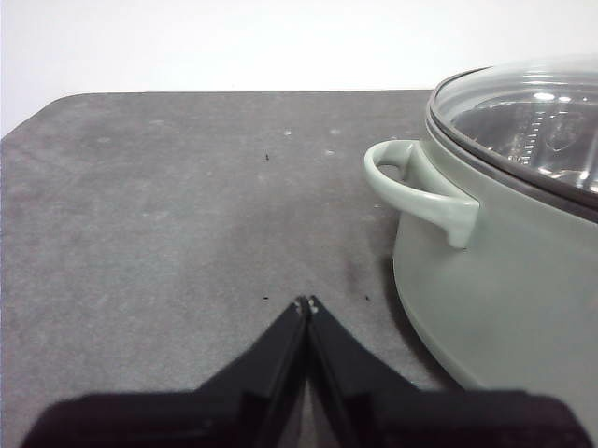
is the surface at (553,250) more distant from the lens than the surface at (61,87)
Write 1 for yes and 0 for no.
0
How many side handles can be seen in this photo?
One side handle can be seen.
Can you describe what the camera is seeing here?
A pale grey-green pot with a looped side handle and a clear, dark-rimmed lid sits at the right on a dark grey surface. The rest of the surface is mostly bare apart from a few small dark marks, with a white background behind it. The dark gripper shows at the bottom edge.
Judging by depth only, is the surface at (19,282) nearer to the viewer than the surface at (54,31)? Write 1 for yes and 0 for no.
1
I'm trying to tell which is farther from the camera, the surface at (70,193) or the spot seen at (495,281).
the surface at (70,193)
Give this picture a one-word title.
Cookware
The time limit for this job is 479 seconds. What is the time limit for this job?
479 seconds
